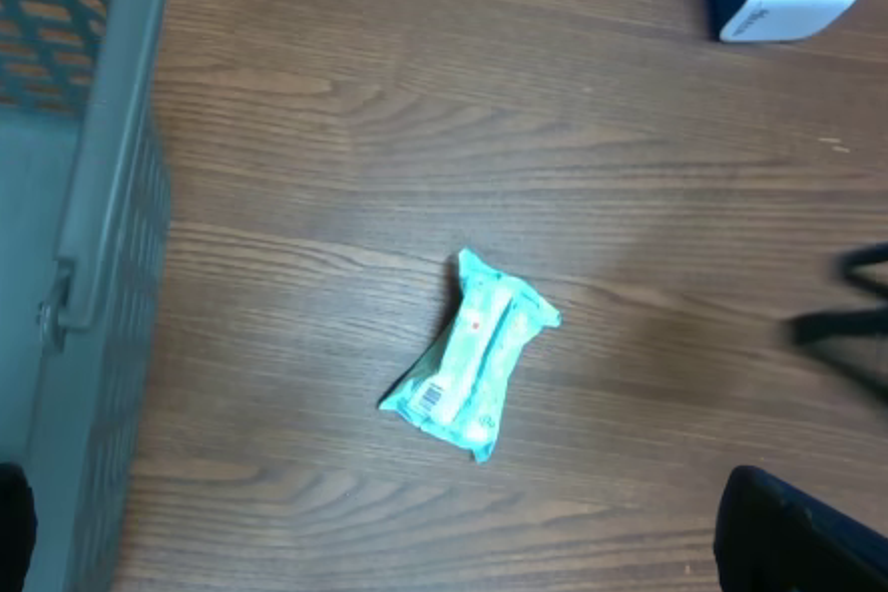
### If I wanted my jaws lined up with the teal packet at (450, 392), how far would I slide sideways in inches?
Estimate: 2.2 inches right.

### The teal packet at (450, 392): how far in front of the fingers, along the direction the hand points in inches?
Roughly 11.4 inches.

